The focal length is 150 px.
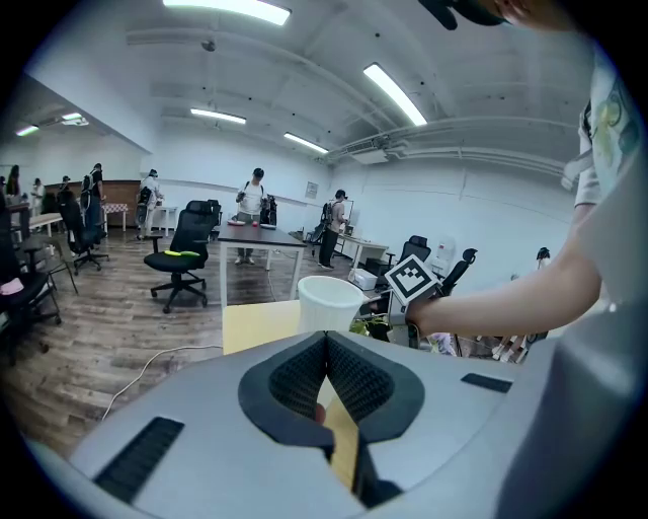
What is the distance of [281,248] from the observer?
1.45m

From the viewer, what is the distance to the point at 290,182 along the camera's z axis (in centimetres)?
530.4

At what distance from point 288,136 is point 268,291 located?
3812 millimetres

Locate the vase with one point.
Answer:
(329, 301)

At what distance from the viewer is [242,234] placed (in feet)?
4.63

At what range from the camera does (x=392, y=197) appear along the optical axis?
3.84 meters

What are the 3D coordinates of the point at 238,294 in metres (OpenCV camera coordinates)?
(-1.113, 0.483, 1.836)

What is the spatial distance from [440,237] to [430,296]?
11.409 feet

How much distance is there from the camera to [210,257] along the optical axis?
2649 mm

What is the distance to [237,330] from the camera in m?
0.39

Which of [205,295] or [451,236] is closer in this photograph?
[205,295]

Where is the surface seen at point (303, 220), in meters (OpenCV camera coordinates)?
(-0.833, -1.531, 6.186)

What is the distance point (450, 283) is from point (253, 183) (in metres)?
3.42

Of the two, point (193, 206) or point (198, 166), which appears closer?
point (193, 206)

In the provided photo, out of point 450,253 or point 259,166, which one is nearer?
point 450,253

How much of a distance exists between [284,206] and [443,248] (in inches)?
203.89

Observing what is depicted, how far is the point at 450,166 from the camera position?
102.29 inches

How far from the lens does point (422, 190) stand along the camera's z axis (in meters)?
3.17
